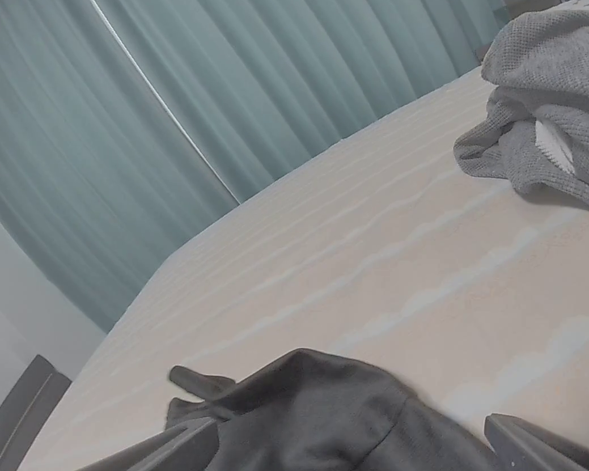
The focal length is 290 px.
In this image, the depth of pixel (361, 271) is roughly 24.9 cm.
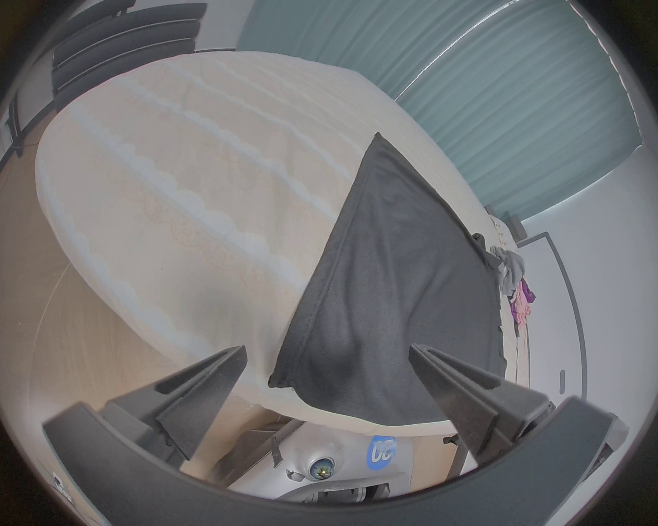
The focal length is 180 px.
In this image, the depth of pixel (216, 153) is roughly 12.5 cm.
